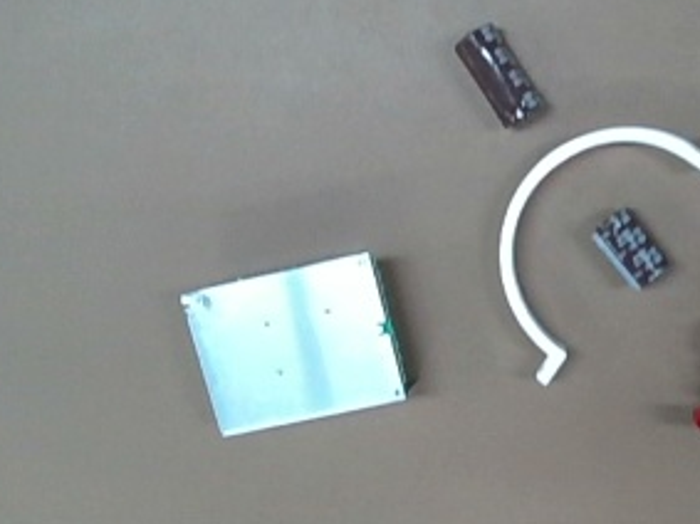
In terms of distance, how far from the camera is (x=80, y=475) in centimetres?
73.6

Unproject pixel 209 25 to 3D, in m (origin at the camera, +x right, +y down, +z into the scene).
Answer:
(-0.091, -0.156, 0.663)

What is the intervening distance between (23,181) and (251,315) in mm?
195

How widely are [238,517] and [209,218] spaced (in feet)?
0.71

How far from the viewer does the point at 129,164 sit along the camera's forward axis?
2.267 feet

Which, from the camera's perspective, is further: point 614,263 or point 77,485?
point 77,485

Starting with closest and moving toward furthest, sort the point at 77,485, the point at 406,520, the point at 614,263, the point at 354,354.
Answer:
the point at 614,263
the point at 354,354
the point at 406,520
the point at 77,485

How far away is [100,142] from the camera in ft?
2.28

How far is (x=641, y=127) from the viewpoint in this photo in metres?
0.60

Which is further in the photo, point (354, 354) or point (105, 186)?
point (105, 186)

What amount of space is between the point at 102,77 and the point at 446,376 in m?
0.31

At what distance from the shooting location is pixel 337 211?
2.164 feet

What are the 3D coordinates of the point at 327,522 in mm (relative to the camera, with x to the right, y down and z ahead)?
(-15, 186, 694)

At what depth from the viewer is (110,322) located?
2.336 ft

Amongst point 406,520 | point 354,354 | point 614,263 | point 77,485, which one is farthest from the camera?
point 77,485

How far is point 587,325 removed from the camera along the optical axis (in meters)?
0.63

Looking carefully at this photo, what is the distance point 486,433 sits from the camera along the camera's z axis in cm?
65.6

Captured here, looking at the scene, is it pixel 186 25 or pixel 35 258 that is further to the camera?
pixel 35 258

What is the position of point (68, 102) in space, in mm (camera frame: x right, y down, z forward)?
(-187, -108, 695)

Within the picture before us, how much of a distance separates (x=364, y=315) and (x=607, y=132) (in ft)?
0.64

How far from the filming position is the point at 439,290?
25.58 inches

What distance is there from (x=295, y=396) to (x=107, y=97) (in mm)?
240

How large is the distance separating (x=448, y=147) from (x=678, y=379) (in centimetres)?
21.9
